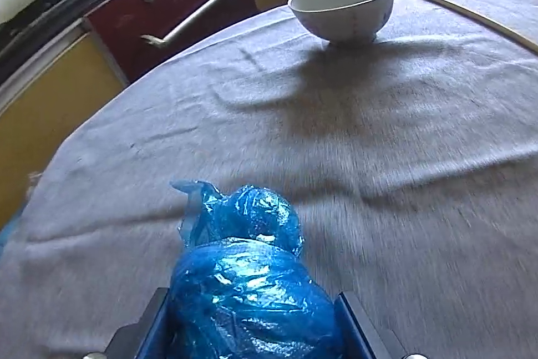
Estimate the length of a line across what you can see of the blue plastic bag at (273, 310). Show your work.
Real size ≈ 5.5 cm
Opposite edges: (170, 302), (334, 315)
Size in pixels = √((334 - 170)² + (315 - 302)²) = 165 px
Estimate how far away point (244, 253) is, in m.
0.116
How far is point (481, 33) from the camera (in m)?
0.261
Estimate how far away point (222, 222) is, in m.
0.148
